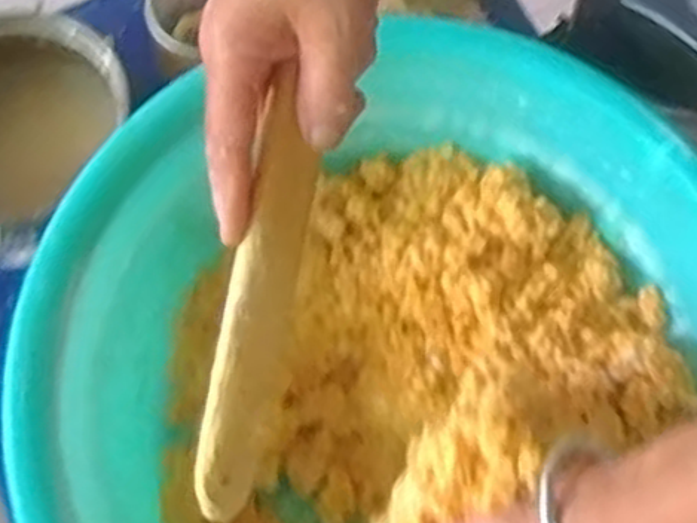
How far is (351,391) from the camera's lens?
69.1 centimetres

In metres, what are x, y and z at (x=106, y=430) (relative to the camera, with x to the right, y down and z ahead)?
(-0.144, 0.099, 0.605)

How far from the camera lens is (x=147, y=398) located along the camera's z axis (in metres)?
0.675

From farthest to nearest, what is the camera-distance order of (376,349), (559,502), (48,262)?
(376,349)
(48,262)
(559,502)

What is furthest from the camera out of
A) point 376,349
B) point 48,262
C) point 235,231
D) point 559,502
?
point 376,349

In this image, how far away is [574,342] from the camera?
24.95 inches

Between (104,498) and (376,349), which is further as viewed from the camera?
(376,349)

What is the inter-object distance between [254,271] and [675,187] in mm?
310

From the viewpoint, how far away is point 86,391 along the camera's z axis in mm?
586

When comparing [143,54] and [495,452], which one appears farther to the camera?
[143,54]

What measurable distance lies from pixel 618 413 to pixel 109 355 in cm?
30.8

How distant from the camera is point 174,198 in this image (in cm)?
63.0

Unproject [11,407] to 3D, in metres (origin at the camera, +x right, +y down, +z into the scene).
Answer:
(-0.176, 0.076, 0.529)

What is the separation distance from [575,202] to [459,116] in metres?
0.095

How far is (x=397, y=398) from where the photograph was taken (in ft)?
2.093

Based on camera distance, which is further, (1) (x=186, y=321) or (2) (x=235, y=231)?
(1) (x=186, y=321)

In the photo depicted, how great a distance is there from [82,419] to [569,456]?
10.56 inches

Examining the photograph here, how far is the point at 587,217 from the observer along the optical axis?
67.1 centimetres

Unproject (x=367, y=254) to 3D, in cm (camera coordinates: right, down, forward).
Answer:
(1.2, -0.5, 66.0)

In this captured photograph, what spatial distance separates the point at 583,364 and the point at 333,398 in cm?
16.5

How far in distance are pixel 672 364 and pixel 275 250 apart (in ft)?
1.015

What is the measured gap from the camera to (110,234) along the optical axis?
58.3 cm

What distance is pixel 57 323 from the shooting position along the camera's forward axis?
0.561m
